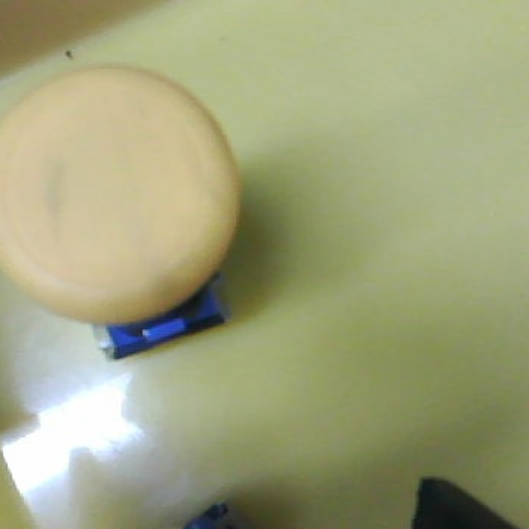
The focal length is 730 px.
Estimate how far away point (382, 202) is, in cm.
17.8
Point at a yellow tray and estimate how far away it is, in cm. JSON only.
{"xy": [445, 269], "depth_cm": 17.9}
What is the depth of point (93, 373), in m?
0.18
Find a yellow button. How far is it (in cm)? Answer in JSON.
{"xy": [108, 199], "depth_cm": 10.0}
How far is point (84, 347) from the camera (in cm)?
17.6
